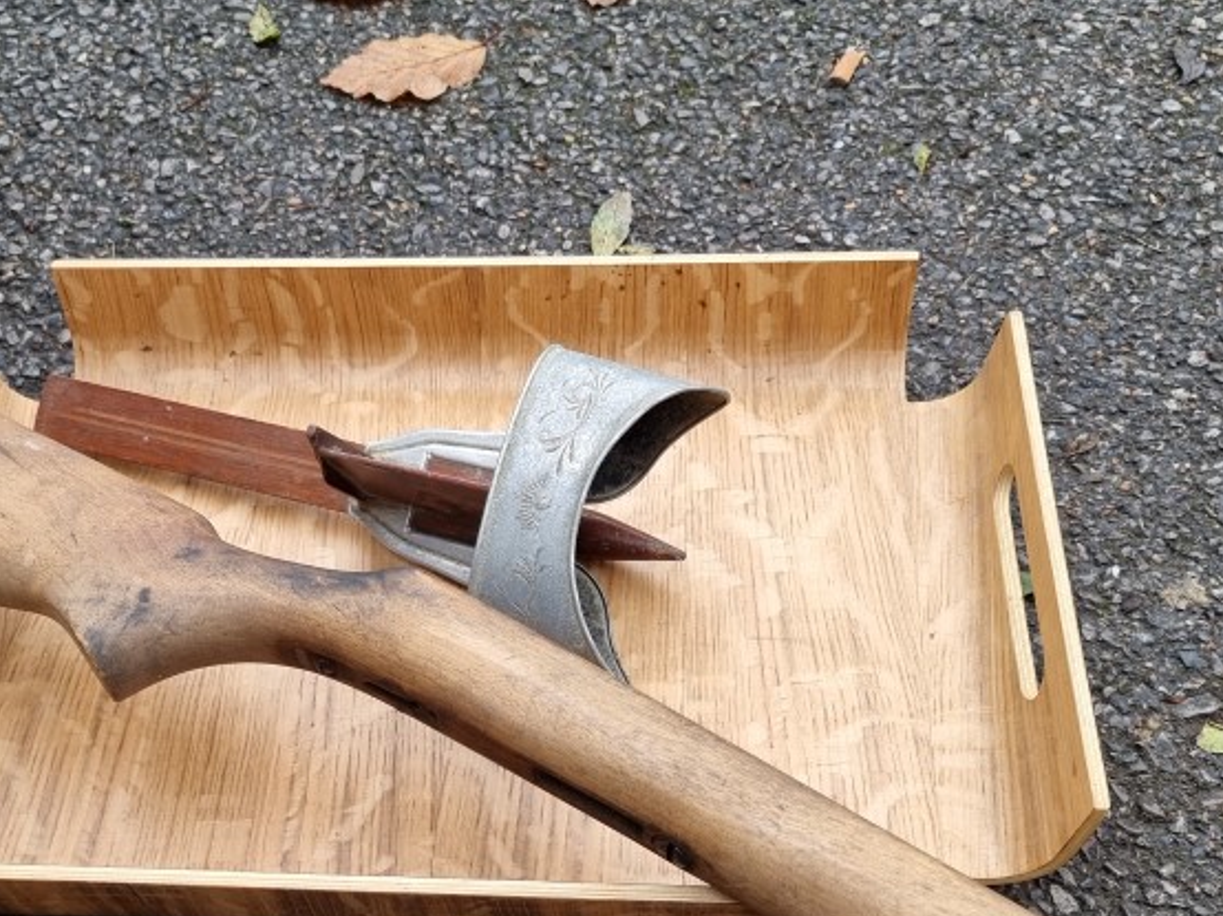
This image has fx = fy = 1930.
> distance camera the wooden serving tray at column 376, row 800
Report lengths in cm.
Its depth is about 64.7 cm.
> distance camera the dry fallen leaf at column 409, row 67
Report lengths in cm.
Its depth is about 94.3 cm.
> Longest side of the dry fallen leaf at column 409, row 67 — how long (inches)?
I'd put the dry fallen leaf at column 409, row 67 at 3.2 in.
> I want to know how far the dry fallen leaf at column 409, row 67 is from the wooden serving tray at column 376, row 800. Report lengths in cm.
Roughly 44.5 cm.
